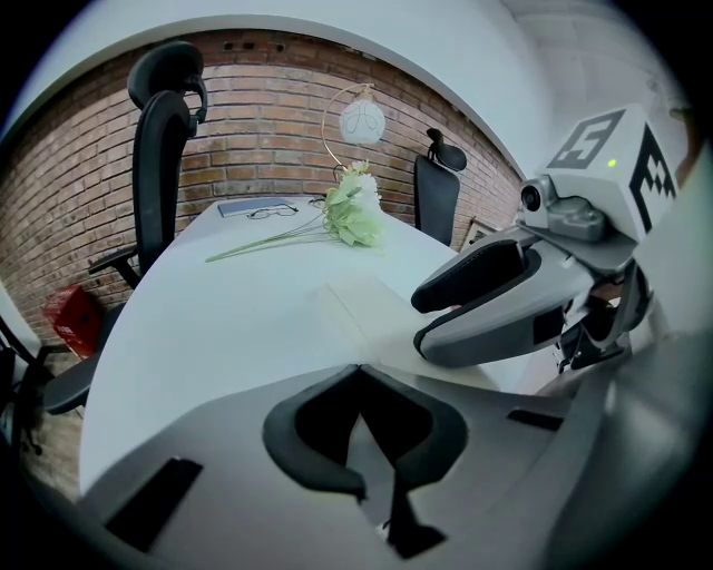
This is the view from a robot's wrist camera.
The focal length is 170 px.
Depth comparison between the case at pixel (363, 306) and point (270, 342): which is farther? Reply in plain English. Out of the case at pixel (363, 306) and point (270, 342), the one further from the camera is the case at pixel (363, 306).
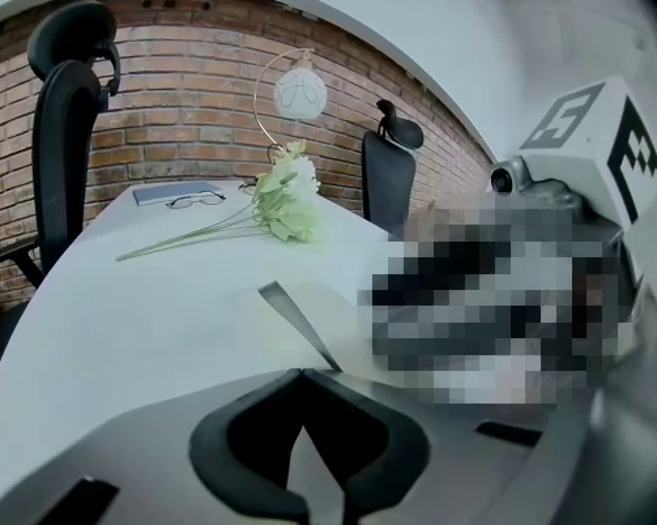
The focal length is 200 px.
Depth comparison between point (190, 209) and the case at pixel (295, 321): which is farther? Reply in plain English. Out of point (190, 209) and the case at pixel (295, 321), the one further from the camera is point (190, 209).
